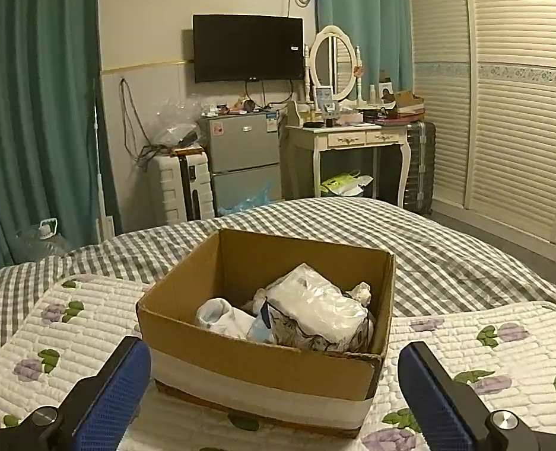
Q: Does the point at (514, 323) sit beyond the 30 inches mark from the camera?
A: no
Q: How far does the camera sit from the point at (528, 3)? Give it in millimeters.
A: 1509 millimeters
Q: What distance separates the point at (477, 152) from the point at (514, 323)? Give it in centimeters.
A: 222.3 centimeters
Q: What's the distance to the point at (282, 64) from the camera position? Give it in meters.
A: 2.192 meters
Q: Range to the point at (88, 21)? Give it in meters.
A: 1.704 meters
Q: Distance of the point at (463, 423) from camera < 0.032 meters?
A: no
